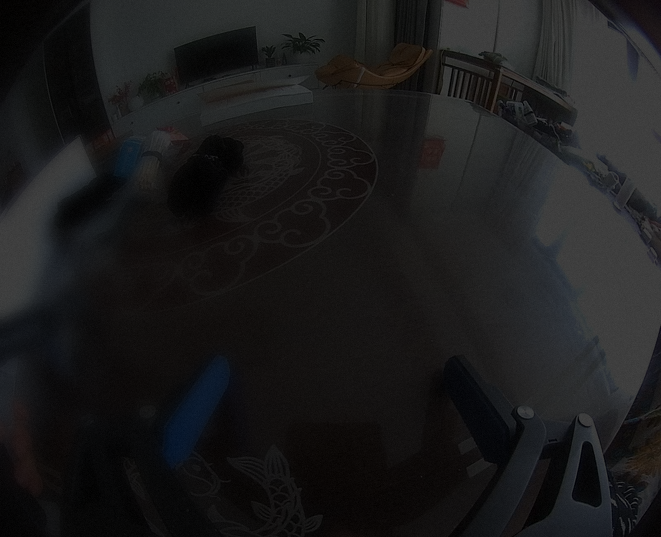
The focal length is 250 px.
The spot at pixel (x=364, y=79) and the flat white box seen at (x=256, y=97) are 64.4 in apart.
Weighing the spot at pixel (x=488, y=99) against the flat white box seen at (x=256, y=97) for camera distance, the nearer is the flat white box seen at (x=256, y=97).
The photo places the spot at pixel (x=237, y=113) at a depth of 13.7 in.
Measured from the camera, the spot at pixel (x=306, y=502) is 3.0 in away.
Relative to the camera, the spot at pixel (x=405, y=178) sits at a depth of 8.3 in.
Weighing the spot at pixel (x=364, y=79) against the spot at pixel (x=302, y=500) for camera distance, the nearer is the spot at pixel (x=302, y=500).
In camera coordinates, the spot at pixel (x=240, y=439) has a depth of 3.6 in.
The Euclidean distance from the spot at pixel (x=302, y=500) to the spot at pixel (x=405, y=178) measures 9.5 in.
